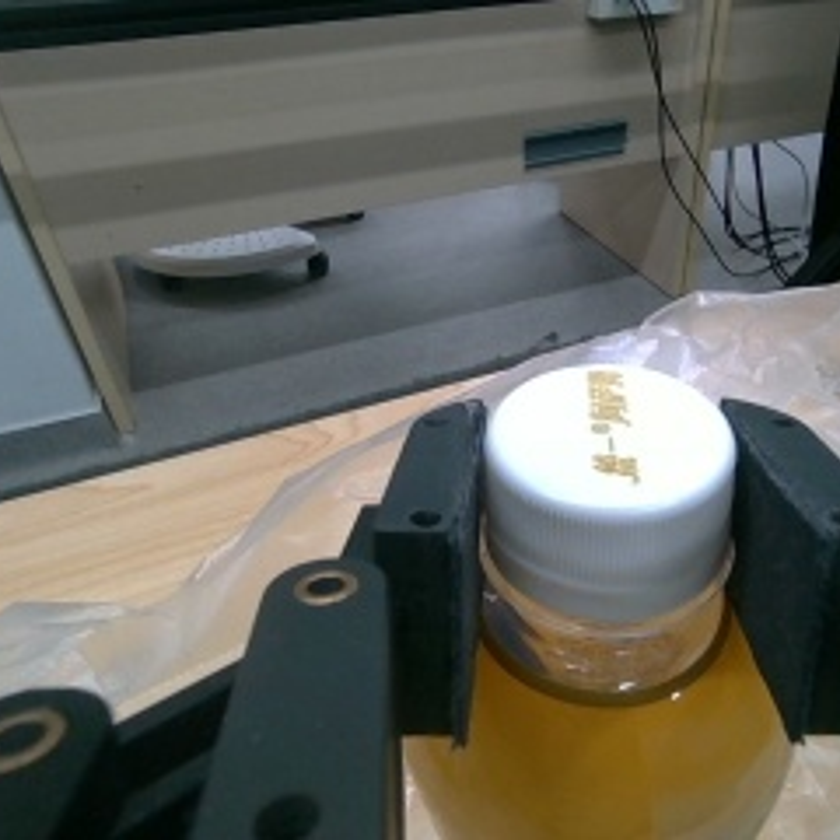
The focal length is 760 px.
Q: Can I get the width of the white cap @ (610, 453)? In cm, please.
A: 2.6 centimeters
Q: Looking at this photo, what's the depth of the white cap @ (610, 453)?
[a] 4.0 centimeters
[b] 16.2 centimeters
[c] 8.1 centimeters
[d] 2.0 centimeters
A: c
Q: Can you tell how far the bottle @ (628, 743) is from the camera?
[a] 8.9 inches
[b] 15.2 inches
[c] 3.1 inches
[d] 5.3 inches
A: c
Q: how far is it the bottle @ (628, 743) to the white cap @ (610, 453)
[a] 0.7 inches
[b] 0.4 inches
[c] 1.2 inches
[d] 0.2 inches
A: c
